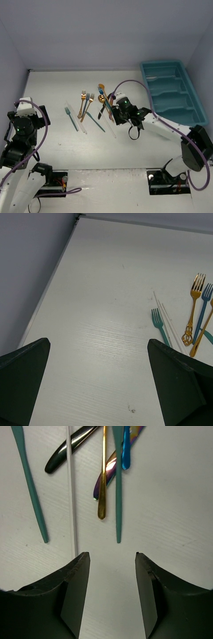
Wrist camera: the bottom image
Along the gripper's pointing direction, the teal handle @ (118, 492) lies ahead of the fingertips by 4 inches.
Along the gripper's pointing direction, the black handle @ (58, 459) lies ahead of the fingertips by 5 inches.
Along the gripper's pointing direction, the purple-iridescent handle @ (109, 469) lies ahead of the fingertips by 5 inches.
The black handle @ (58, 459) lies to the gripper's left.
